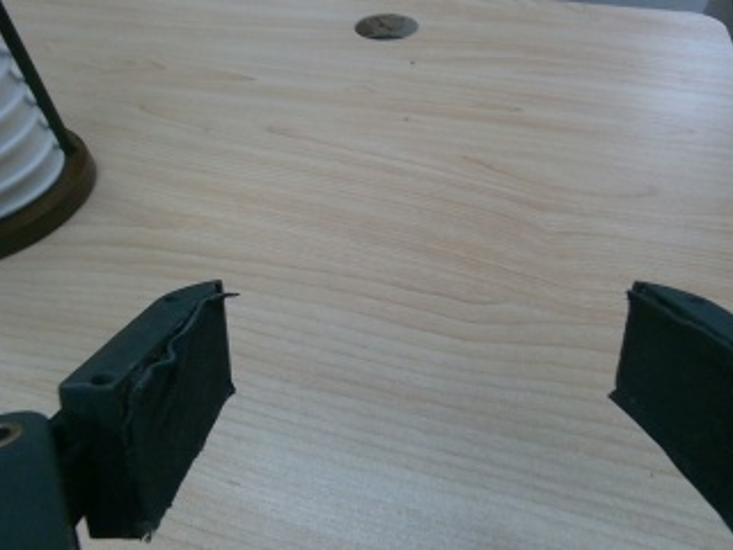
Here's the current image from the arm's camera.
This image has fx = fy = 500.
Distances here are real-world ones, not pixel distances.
Going straight from point [262, 278] to point [688, 260] covers 0.189 meters.
Depth comparison of point [120, 484] and point [585, 205]: the farther is point [585, 205].
The nearer to the camera, of point [101, 154] and point [262, 278], is point [262, 278].
